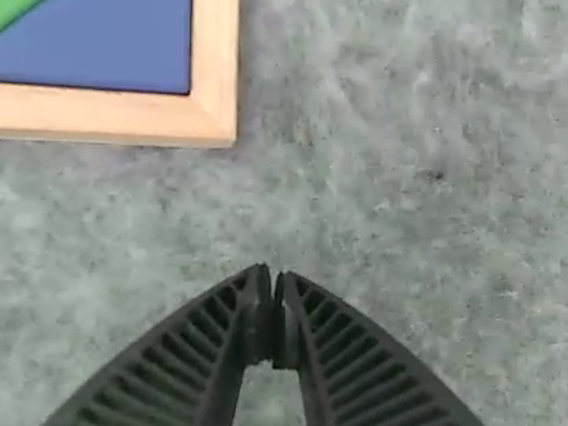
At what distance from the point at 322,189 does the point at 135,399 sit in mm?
76

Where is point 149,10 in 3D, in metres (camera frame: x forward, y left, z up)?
(0.140, 0.031, 0.046)

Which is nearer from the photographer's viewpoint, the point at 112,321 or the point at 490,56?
the point at 112,321

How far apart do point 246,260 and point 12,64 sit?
6.6 cm

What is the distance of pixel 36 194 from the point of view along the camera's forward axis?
0.140 metres

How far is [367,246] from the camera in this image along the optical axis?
0.154 metres

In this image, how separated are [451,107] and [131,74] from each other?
82mm

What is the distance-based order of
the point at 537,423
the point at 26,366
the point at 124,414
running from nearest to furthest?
the point at 124,414, the point at 26,366, the point at 537,423

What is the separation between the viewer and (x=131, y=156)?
14.5 cm

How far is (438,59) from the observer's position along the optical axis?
0.536ft

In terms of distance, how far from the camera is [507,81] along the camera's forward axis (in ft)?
0.549

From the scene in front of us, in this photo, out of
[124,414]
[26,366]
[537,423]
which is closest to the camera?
[124,414]

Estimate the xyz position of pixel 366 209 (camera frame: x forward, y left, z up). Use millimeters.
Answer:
(155, -21, 1)

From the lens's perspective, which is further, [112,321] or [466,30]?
[466,30]

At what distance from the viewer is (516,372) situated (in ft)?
0.525

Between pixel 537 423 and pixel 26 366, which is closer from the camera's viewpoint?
pixel 26 366

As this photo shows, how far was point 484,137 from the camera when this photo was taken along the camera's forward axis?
0.539ft

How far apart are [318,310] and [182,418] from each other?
0.117 feet

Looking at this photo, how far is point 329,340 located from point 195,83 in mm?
67

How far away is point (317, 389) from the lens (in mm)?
98

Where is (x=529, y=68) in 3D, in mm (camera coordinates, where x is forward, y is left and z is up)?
(169, -68, 40)

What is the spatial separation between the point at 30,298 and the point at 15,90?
4.5 centimetres

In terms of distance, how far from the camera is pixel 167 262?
14.3 cm
